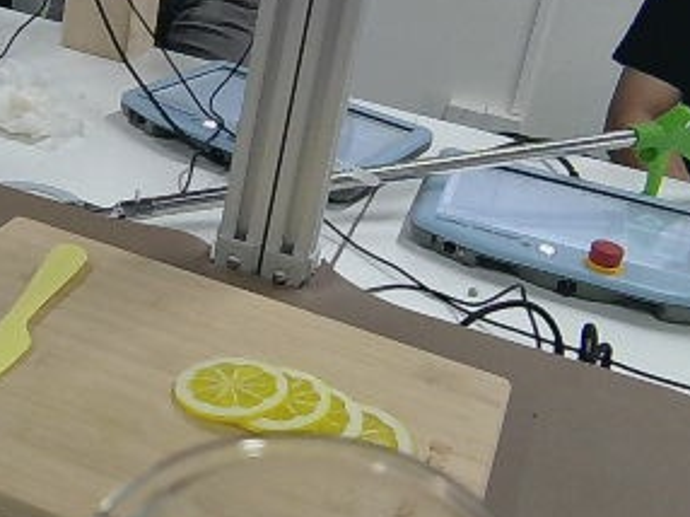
what depth is the spot at pixel (x=13, y=242) at
Give it in mm. Digits only.
682
Is the spot at pixel (x=531, y=281) farther from the camera than the spot at pixel (x=474, y=363)? Answer yes or no.
yes
Is the gap between the camera and the spot at pixel (x=464, y=431) smaller than 1400 mm? Answer yes or no.
yes
Depth check: which is nearer the camera, the spot at pixel (x=143, y=298) or the spot at pixel (x=201, y=416)?
spot at pixel (x=201, y=416)
Using depth, how far is the spot at pixel (x=464, y=303) from the spot at pixel (x=531, y=281) in mm? Digits only.
95
Could you estimate how far the spot at pixel (x=464, y=303) is from the camera in mm? Digits only.
988
